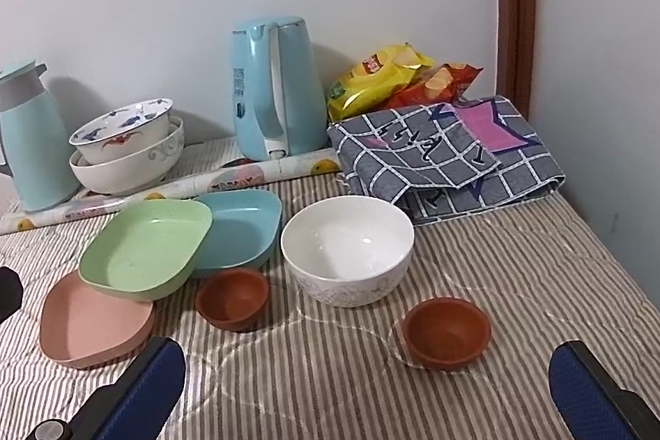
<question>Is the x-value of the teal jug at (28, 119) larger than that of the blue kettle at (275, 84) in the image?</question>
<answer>No</answer>
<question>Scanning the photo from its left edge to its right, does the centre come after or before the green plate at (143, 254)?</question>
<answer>After</answer>
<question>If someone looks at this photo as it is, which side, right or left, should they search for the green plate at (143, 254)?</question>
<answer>Left</answer>
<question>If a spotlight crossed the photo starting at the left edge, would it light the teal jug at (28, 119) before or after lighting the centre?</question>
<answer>Before</answer>
